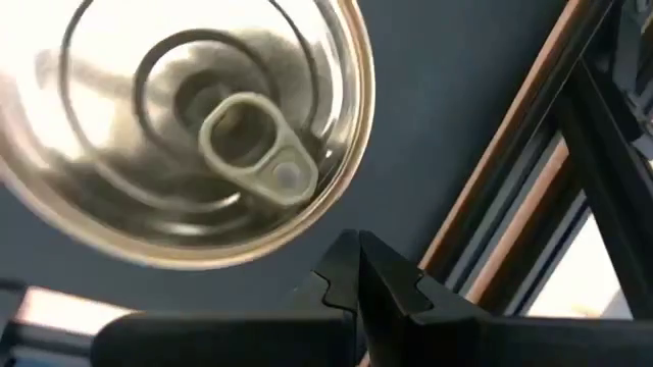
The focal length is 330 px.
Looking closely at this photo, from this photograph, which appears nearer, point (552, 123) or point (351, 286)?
point (351, 286)

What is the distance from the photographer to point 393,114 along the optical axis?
6.61 inches

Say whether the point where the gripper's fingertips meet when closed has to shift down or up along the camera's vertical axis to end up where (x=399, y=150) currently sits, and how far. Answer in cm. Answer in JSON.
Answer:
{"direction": "up", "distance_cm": 3.7}

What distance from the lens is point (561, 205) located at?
0.20 meters

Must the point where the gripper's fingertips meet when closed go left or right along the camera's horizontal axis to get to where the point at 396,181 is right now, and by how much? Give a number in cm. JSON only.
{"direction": "right", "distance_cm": 2.6}

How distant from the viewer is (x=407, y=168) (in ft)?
0.58

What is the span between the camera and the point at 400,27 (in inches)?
6.19

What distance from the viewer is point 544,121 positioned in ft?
0.56

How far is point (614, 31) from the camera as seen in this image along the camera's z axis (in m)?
0.17

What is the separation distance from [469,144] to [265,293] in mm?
138

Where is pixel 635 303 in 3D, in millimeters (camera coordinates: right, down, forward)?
(104, 40, 112)

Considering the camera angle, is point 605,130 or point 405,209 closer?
point 605,130

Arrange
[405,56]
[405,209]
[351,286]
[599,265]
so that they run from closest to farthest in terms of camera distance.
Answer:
[351,286], [405,56], [405,209], [599,265]

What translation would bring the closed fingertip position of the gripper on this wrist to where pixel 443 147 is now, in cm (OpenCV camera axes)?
(5.2, -3.9, 7.2)

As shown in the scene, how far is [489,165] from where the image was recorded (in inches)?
7.35

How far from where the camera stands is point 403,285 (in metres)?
0.07

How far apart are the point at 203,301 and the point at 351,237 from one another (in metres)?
0.11

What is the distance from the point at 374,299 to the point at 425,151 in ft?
0.38

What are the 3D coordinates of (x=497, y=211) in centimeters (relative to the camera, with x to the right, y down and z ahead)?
(9.3, 1.5, 18.2)

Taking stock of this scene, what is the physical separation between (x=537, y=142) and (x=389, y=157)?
0.08m

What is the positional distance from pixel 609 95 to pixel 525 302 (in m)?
0.13

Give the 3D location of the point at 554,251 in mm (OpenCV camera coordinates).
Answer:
(141, 41, 205)

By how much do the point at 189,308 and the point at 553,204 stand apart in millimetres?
220

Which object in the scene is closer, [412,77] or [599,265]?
[412,77]

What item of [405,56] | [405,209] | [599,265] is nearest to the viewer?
[405,56]

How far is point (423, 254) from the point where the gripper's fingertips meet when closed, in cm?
10.0

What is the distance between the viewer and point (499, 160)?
0.18 m
